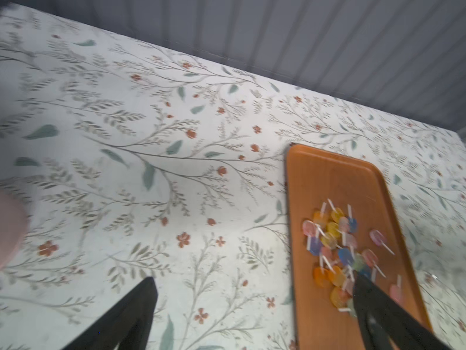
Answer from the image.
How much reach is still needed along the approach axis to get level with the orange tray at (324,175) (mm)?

257 millimeters

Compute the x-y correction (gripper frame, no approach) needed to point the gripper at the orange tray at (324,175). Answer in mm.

right: 131 millimeters and down: 78 millimeters

